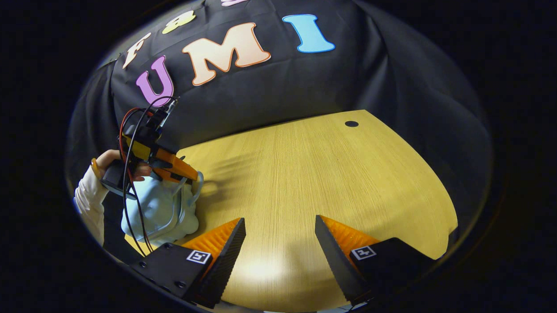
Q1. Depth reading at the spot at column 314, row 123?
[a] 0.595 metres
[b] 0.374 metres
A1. a

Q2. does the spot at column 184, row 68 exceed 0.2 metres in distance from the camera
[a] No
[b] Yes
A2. b

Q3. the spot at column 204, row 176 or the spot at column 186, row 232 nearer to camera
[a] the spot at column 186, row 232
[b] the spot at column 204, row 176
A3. a

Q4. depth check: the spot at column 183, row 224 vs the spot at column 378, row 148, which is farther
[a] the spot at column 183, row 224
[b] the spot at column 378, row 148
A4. b

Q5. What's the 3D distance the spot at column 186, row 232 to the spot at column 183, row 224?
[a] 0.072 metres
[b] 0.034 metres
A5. b

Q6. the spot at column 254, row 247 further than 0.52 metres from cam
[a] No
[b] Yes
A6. a

